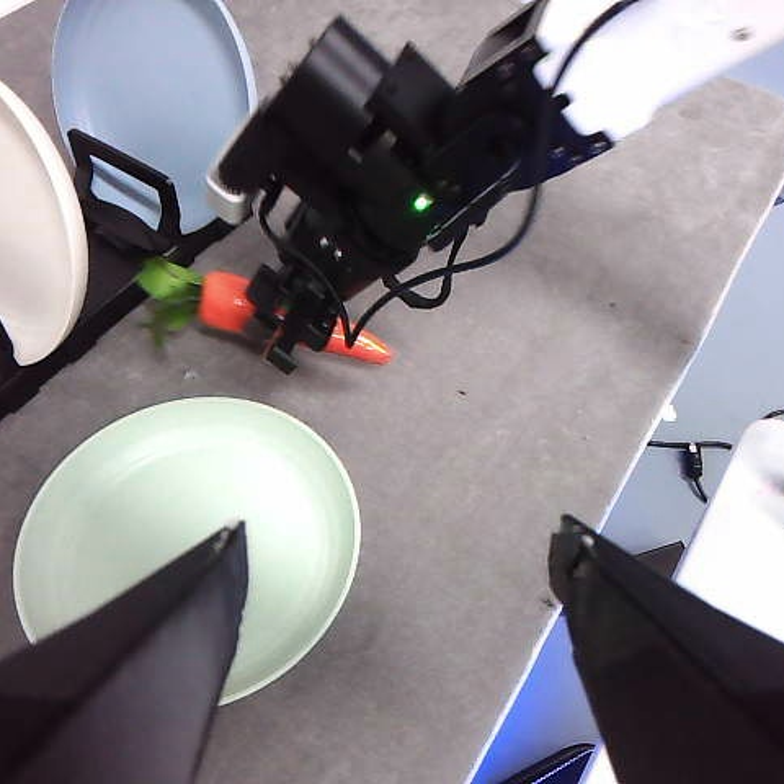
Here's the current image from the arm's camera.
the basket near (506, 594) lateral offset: Basket not visible.
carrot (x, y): (236, 306)
